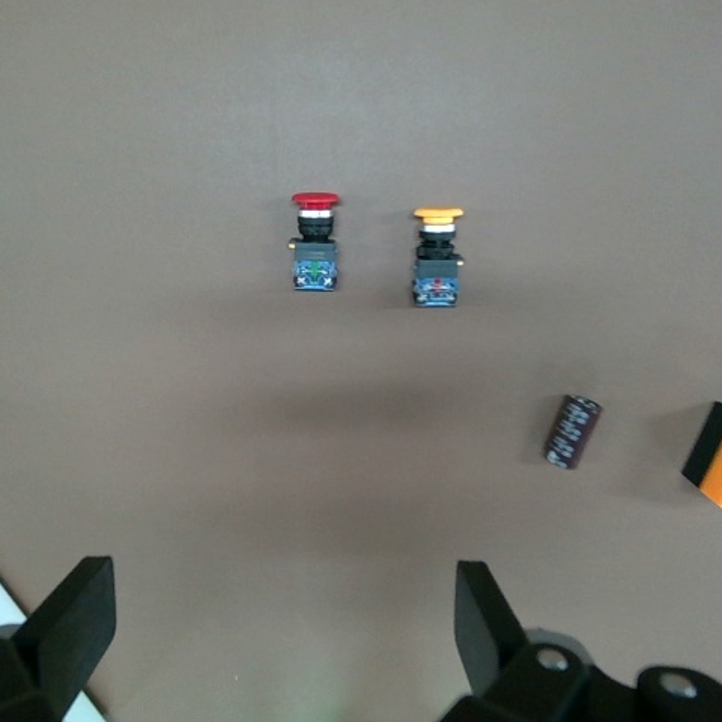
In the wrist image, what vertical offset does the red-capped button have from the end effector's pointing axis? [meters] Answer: 0.152 up
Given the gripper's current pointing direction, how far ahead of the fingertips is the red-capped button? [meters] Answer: 0.316
